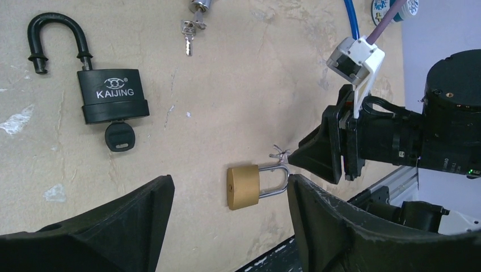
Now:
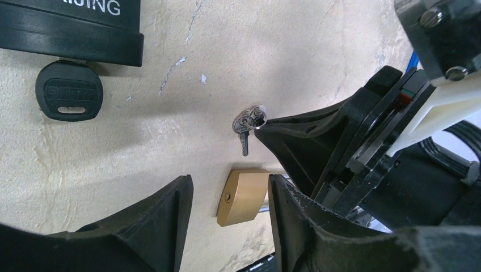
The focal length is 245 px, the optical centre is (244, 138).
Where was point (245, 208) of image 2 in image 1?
[246, 193]
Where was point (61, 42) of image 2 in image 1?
[111, 114]
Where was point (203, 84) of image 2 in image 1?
[189, 117]
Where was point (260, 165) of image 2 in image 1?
[250, 162]
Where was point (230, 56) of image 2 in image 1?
[201, 97]
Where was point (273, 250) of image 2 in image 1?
[292, 234]
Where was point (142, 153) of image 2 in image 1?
[164, 167]
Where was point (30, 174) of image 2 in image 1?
[109, 187]
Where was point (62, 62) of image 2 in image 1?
[114, 123]
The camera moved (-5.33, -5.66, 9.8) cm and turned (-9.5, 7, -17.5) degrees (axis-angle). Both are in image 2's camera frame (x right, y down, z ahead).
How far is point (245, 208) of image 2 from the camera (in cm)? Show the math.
Match in image 1: (246, 193)
Lens distortion: small
Without the rotation = (246, 193) rotated by (9.5, -7, 17.5) degrees = (206, 146)
Shift in y = 146 - 208 = -62 px
Pixels from centre = 146 - 138 = 8 px
Depth = (focal length * move down - pixels from centre * move ahead) / shift = (245 * (-5.66) - 8 * 9.8) / (-62) = (-1386.7 - 78.4) / (-62) = -1465.1 / (-62) = 23.6 cm
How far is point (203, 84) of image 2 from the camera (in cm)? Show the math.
Match in image 1: (189, 117)
Lens distortion: small
Without the rotation = (189, 117) rotated by (9.5, -7, 17.5) degrees = (170, 53)
Shift in x = 170 - 203 = -33 px
Pixels from centre = 170 - 244 = -74 px
Depth = (focal length * move right - pixels from centre * move ahead) / shift = (245 * (-5.33) - (-74) * 9.8) / (-33) = (-1305.85 - (-725.2)) / (-33) = -580.65 / (-33) = 17.6 cm
